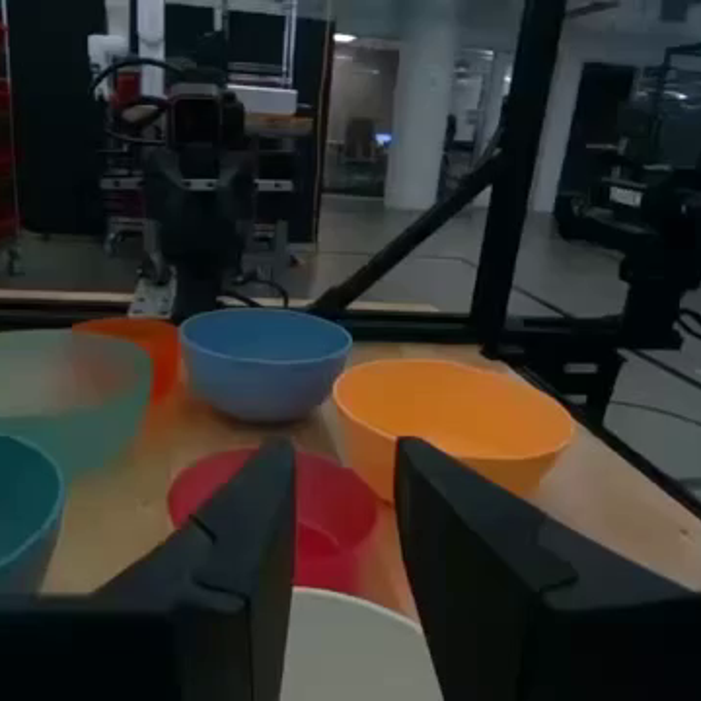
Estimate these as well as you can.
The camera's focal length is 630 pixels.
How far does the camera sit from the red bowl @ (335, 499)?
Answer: About 38.8 cm.
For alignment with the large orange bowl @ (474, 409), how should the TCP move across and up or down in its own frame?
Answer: 13.4 cm right and 16.0 cm down.
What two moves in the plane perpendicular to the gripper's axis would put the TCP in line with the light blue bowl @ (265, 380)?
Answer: 3.4 cm left and 13.2 cm down.
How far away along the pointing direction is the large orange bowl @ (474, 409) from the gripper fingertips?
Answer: About 37.1 cm.
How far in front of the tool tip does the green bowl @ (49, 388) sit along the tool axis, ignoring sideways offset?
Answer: About 36.4 cm.
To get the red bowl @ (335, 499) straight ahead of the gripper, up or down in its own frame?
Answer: Down.
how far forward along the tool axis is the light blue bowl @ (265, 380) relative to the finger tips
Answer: About 36.3 cm.
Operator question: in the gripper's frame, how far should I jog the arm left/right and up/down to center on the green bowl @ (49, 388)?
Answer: 20.6 cm left and 13.9 cm down.
